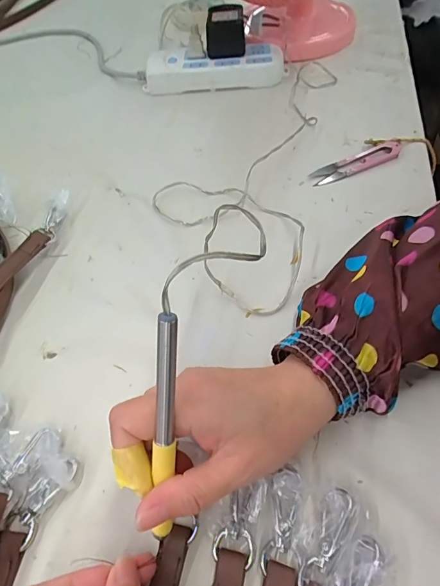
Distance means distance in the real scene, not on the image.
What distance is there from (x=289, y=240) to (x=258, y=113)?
9.52 inches

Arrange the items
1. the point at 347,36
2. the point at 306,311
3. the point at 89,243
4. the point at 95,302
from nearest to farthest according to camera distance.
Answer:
the point at 306,311, the point at 95,302, the point at 89,243, the point at 347,36

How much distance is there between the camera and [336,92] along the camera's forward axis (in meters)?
0.50

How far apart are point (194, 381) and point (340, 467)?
0.370 feet

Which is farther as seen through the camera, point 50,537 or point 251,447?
point 50,537

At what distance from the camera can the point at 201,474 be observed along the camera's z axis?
192 millimetres

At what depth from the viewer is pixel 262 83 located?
0.52 metres

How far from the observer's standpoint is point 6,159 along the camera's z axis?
0.47 metres

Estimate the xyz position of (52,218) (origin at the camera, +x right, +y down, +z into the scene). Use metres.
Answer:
(-0.163, -0.072, 0.382)

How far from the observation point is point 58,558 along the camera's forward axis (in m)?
0.23

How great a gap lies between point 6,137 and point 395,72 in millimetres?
513

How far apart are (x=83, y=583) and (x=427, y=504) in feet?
0.62

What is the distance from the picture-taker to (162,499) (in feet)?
0.60

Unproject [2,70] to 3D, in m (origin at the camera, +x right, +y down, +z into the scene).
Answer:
(-0.324, -0.332, 0.586)

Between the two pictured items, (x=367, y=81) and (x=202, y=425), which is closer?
(x=202, y=425)

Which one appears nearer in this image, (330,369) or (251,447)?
(251,447)

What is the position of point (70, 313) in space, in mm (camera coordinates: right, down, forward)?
(-124, 17, 325)

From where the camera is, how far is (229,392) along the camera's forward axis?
0.20 meters

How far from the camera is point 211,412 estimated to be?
193 millimetres

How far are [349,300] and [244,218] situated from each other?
16.9cm

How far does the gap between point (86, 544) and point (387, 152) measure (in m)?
0.43

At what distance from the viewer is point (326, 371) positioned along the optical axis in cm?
22.4

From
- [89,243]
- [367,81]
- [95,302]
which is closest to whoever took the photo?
[95,302]
